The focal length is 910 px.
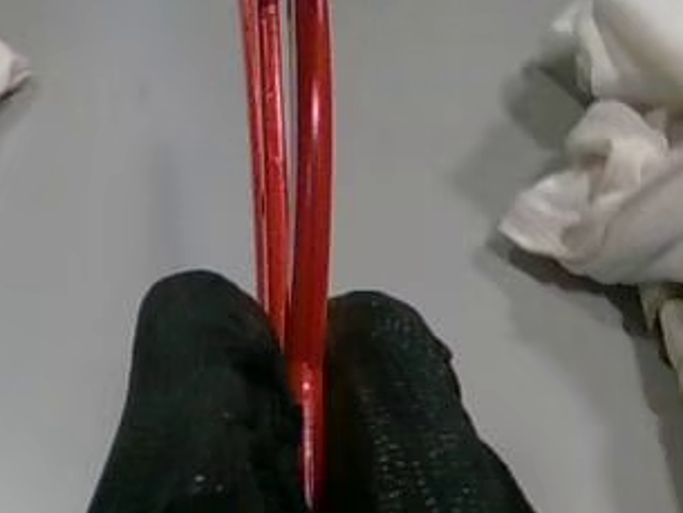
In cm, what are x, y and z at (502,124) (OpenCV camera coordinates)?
(7.6, -6.4, 45.9)

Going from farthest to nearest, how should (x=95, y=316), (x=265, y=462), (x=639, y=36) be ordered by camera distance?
(x=639, y=36) > (x=95, y=316) > (x=265, y=462)

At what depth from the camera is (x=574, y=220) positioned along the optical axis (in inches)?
13.74

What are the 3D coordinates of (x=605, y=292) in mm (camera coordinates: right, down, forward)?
(94, 13, 349)

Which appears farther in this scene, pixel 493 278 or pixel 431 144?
pixel 431 144

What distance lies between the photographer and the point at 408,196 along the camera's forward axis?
0.40 m

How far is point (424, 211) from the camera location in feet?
1.28

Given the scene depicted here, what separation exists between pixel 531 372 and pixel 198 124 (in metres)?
0.21

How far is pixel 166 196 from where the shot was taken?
38.6 cm

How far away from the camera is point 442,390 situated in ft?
0.25

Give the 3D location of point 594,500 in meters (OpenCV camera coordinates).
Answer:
(0.069, 0.068, 0.267)

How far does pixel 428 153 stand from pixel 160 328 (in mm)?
357

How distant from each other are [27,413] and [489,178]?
0.754 feet

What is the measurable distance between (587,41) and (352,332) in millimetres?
352

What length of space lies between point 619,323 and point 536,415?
2.38 inches

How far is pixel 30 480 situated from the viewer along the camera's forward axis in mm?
254

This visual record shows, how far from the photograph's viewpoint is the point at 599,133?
1.206ft

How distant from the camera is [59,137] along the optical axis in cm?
42.2

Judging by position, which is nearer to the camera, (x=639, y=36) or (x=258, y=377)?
(x=258, y=377)

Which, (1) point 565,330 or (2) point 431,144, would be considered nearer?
(1) point 565,330

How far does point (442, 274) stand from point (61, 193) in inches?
6.46

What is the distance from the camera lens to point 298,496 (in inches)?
2.67

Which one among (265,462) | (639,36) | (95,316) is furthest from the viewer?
(639,36)
